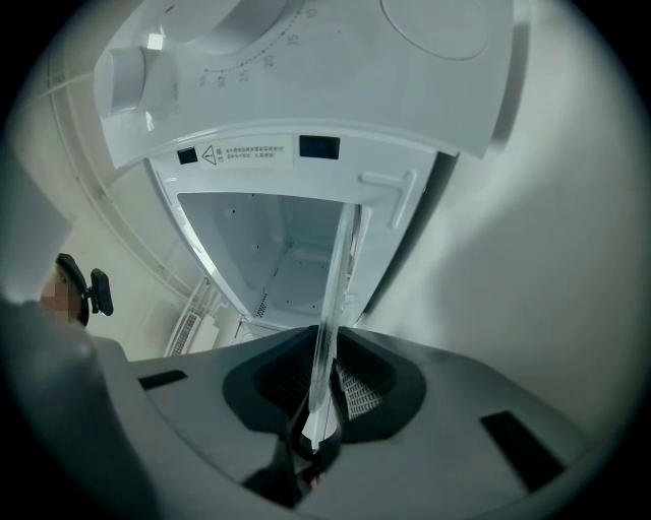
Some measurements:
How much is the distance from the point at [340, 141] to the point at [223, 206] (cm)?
approx 18.9 cm

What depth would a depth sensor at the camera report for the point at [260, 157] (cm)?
That's 8.0 cm.

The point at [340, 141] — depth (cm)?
Approximately 6.9 cm.

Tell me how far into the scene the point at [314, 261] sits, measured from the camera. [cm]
I'd say 44.8 cm.

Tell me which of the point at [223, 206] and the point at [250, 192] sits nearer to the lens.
I'd say the point at [250, 192].

